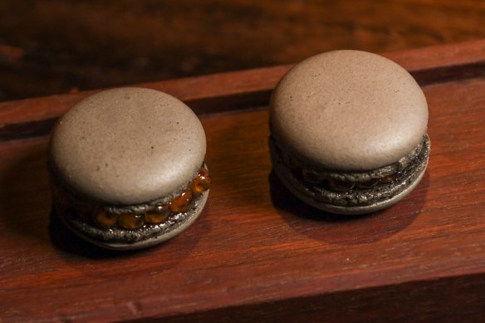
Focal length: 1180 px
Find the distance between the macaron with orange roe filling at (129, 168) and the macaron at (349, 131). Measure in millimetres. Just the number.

62

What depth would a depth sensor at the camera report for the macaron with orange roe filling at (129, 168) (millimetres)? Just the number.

326

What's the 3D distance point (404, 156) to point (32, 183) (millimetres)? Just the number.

117

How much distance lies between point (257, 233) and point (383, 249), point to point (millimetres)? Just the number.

38

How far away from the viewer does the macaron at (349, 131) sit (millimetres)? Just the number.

331

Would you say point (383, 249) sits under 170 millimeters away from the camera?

Nope.

